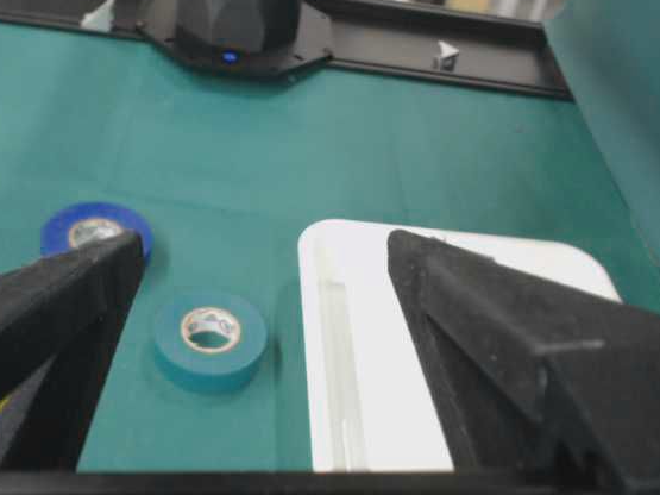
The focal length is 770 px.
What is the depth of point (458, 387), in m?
0.12
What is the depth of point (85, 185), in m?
0.58
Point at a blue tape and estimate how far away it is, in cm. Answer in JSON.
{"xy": [56, 238], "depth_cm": 50.8}
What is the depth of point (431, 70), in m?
0.79
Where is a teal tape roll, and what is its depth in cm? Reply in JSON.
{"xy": [209, 333], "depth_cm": 48.6}
